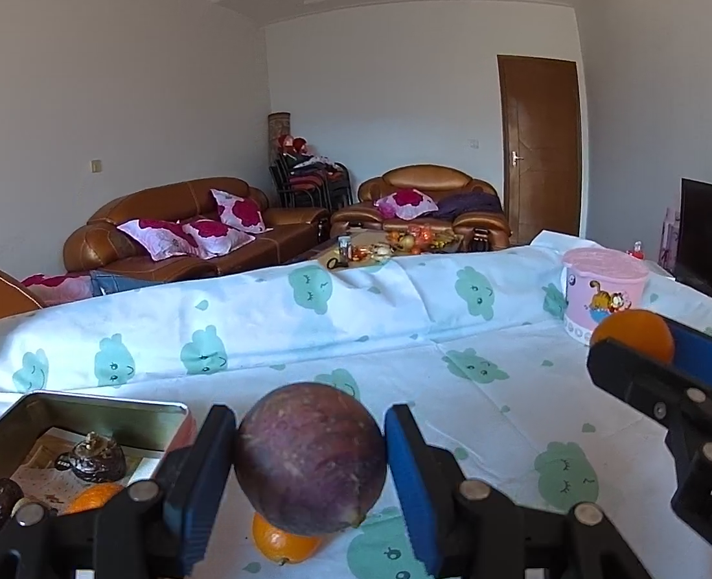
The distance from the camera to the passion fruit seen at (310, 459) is 94 mm.
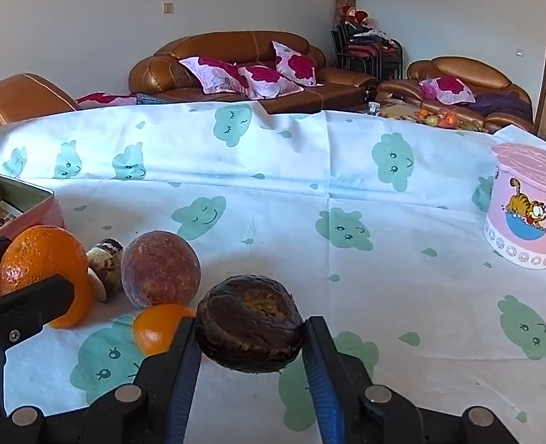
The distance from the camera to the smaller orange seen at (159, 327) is 160 mm.
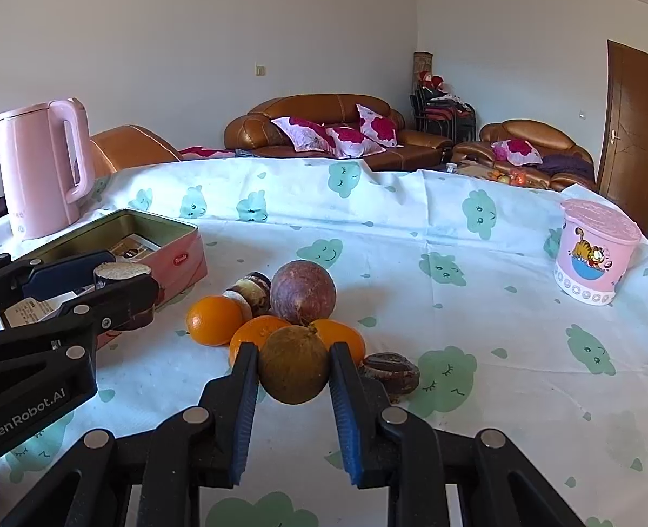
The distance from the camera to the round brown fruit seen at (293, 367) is 106 mm.
